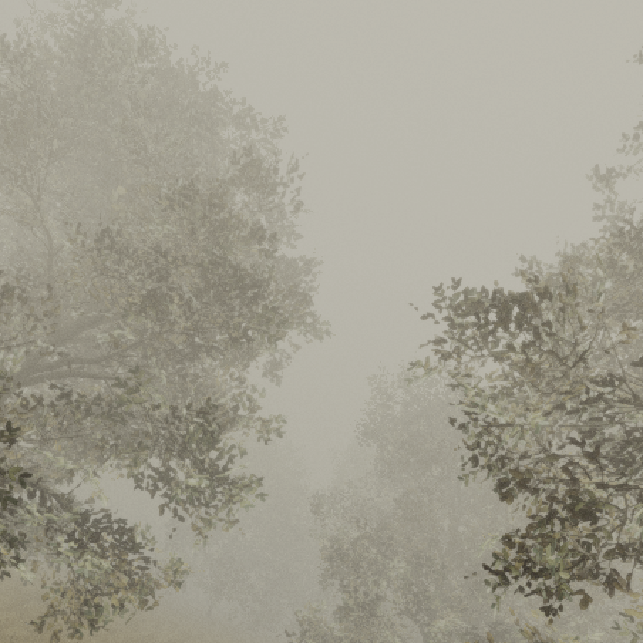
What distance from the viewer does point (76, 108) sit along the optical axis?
11993mm

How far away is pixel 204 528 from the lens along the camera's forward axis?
9416 millimetres

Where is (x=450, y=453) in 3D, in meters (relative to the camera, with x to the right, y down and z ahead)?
(4.87, 5.12, 17.51)

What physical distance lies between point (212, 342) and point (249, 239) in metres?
2.25

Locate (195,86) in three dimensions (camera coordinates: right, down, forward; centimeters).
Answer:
(-356, -645, 1302)

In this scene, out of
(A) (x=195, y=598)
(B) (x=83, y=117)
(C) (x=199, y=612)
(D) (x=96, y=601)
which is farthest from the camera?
(A) (x=195, y=598)

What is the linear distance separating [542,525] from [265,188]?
28.2 ft

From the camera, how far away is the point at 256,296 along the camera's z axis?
908 centimetres

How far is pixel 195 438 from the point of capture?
8101 mm

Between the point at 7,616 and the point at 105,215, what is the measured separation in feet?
40.5

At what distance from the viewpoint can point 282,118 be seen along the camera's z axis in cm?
1219

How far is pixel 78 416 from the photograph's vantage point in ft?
28.5

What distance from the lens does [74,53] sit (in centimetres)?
1109

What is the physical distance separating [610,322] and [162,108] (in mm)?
11565

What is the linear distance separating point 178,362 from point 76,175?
771cm

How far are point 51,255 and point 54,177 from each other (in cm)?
228

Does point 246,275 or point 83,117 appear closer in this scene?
point 246,275

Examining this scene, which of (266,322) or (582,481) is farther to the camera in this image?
(266,322)

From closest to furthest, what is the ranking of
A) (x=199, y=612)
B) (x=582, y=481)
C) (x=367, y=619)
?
(x=582, y=481)
(x=367, y=619)
(x=199, y=612)

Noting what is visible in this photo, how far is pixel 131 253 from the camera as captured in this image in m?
9.44

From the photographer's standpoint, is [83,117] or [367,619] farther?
[367,619]

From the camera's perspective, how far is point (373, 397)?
23.0m

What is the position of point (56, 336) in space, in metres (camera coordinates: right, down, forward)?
(-7.07, 0.42, 11.58)
